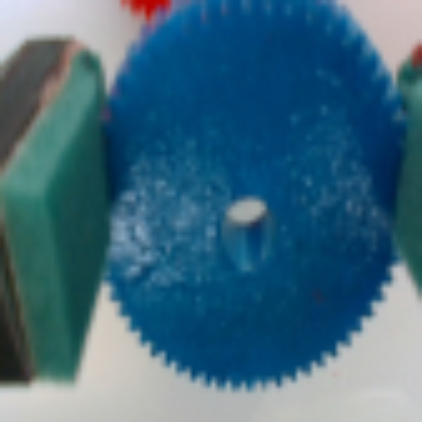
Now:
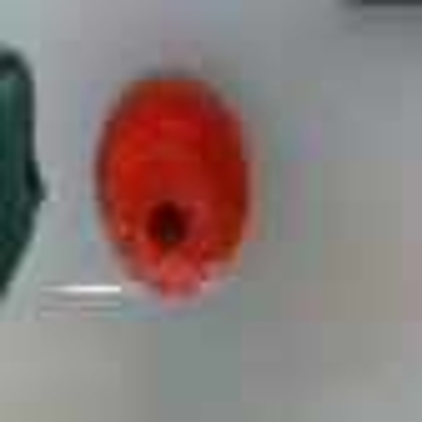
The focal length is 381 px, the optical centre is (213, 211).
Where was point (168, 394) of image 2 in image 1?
out of view
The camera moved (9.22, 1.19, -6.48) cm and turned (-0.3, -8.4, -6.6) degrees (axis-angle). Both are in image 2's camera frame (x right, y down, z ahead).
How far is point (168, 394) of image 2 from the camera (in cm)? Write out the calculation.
Match in image 1: out of view, so can't triangulate
Estimated depth ≈ 37.7 cm
